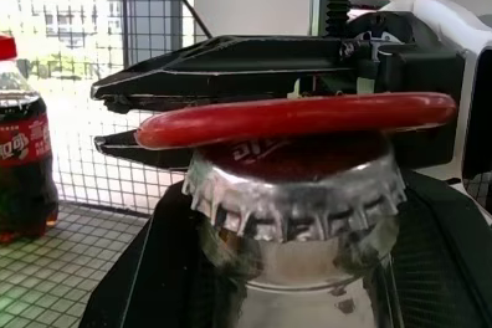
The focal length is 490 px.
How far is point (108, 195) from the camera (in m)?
0.455
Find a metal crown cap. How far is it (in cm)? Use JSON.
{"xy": [313, 188], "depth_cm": 6.5}
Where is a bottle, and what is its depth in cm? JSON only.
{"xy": [4, 109], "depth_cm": 35.2}
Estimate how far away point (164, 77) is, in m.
0.109
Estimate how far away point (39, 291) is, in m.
0.328
